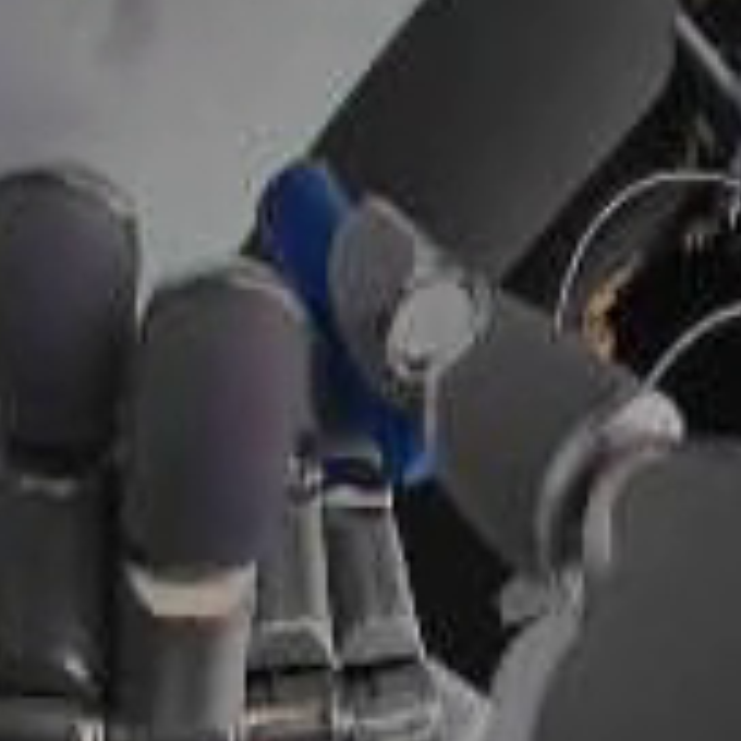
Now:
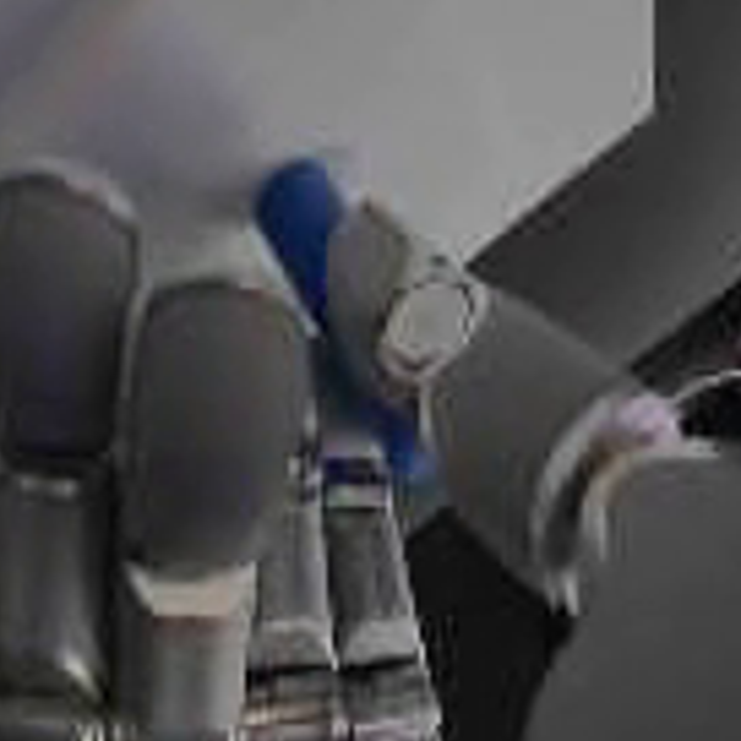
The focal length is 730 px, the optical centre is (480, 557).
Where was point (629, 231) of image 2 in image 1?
[518, 49]
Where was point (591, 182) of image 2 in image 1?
out of view
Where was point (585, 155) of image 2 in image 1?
out of view
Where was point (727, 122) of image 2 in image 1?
out of view
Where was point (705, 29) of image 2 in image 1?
out of view
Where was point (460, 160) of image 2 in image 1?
out of view
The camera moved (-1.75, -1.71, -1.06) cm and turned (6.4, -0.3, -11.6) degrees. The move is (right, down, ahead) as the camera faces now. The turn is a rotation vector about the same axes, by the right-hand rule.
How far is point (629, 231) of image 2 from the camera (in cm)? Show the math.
Same point in image 1: (518, 49)
Lens distortion: too large to triangulate
Depth ≈ 31.0 cm
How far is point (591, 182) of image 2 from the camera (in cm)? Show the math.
Same point in image 1: out of view, so can't triangulate
Depth ≈ 23.9 cm
